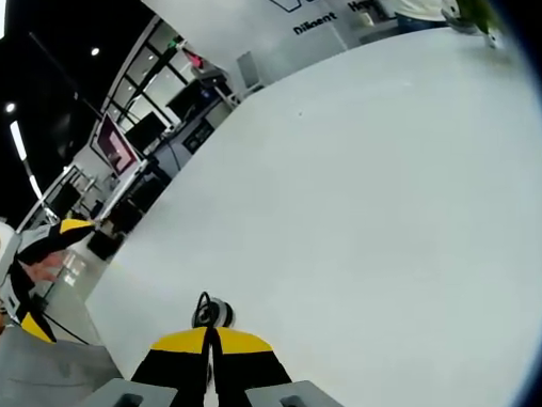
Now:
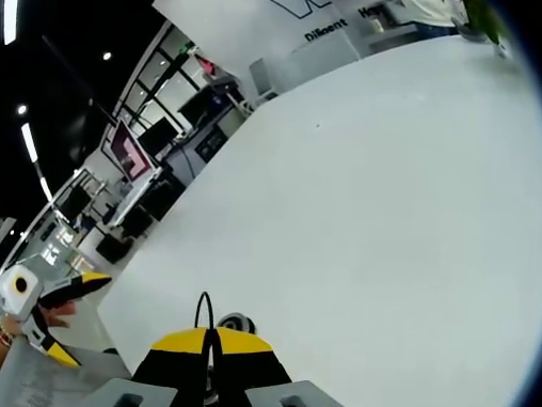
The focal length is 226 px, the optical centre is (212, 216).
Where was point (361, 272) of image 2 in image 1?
[340, 254]
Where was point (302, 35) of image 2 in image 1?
[291, 29]
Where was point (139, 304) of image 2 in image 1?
[124, 295]
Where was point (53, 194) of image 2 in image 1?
[43, 192]
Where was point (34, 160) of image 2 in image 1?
[23, 158]
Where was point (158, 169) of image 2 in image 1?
[143, 161]
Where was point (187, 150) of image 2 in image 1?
[174, 143]
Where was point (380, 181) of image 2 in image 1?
[360, 164]
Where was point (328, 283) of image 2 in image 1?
[306, 266]
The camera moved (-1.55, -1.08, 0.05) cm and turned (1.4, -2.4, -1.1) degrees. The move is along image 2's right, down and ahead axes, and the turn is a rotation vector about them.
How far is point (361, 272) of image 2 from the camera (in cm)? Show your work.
Match in image 1: (340, 254)
Lens distortion: too large to triangulate
Depth by eye ≈ 16.6 cm
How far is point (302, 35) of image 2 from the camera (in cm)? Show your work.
Match in image 1: (291, 29)
Lens distortion: too large to triangulate
Depth by eye ≈ 147.1 cm
